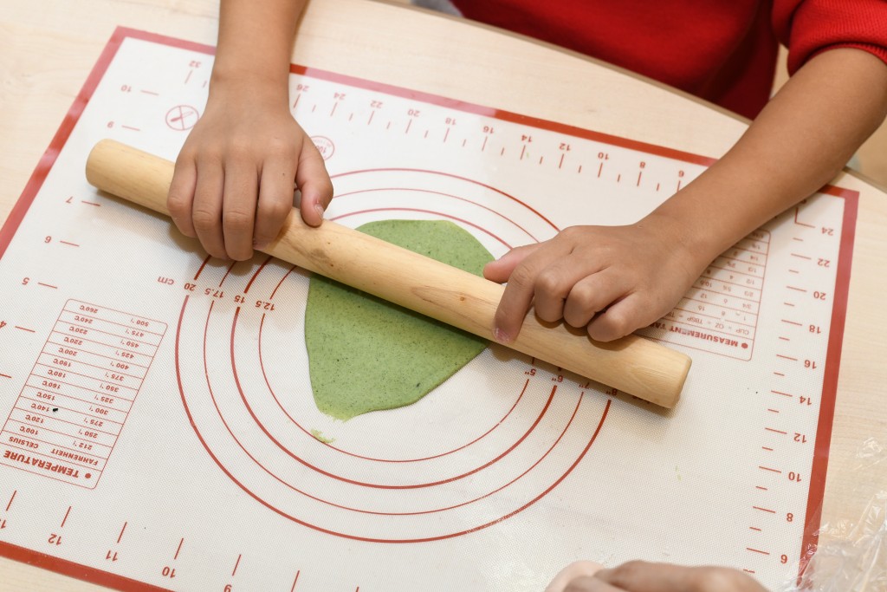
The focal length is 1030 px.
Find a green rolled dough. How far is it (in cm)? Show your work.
Location: (385, 330)
Edge pixels: (325, 412), (461, 229)
Apparent size = √((461 − 325)² + (412 − 229)²) = 228 px
Physical size ≈ 10.3 cm
Distance from the camera = focal length × physical size / apparent size = 1030 × 10.3 / 228 = 46.5 cm
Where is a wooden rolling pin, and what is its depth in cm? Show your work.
Location: (414, 286)
Edge pixels: (90, 157), (680, 387)
Apparent size = √((680 − 90)² + (387 − 157)²) = 633 px
Physical size ≈ 28.2 cm
Distance from the camera = focal length × physical size / apparent size = 1030 × 28.2 / 633 = 45.9 cm
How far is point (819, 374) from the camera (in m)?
0.459
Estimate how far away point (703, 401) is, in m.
0.455
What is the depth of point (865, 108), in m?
0.495
